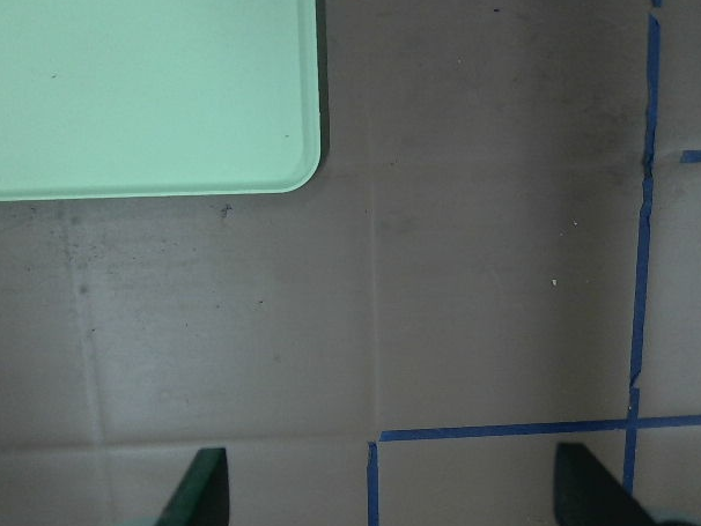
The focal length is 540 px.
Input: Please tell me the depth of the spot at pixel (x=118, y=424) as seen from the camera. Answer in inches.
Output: 18.5
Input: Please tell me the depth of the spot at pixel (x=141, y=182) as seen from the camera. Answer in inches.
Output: 17.0
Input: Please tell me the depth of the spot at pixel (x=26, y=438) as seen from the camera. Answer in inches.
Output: 18.4
